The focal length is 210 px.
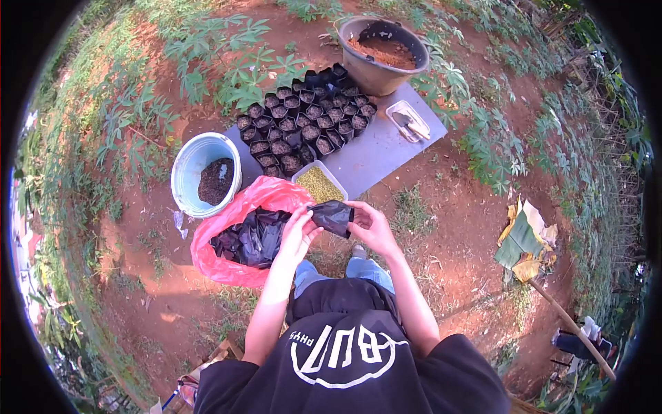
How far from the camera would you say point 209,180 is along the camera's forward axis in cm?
67.1

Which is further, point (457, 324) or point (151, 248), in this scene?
point (457, 324)

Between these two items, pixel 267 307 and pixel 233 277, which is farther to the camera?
pixel 233 277

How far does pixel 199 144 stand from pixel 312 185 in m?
0.41

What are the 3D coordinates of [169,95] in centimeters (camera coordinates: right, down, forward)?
(-195.3, -137.4, 160.5)

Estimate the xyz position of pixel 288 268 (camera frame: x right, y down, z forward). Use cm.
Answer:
(-10.2, 12.2, 44.0)

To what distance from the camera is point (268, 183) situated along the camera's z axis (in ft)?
1.90

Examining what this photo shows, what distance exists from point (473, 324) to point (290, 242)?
7.017 feet

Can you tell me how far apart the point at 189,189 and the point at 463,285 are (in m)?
2.06

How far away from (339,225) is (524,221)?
2.32 metres

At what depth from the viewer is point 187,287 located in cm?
134.7

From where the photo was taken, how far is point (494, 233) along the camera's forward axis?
162.9 centimetres

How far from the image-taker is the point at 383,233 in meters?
0.43

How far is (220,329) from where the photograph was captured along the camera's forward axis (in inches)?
51.34

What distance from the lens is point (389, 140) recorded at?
74.2cm

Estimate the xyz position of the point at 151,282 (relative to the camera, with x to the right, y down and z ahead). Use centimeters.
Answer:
(-163.5, 61.9, 126.6)

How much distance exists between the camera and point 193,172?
0.61m

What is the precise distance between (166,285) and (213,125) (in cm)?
143.6

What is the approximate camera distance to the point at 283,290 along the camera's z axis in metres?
0.42

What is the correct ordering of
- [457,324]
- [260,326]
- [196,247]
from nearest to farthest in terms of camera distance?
1. [260,326]
2. [196,247]
3. [457,324]

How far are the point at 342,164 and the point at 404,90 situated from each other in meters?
0.45

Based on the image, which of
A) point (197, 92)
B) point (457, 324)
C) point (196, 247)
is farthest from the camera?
point (457, 324)

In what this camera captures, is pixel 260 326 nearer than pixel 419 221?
Yes
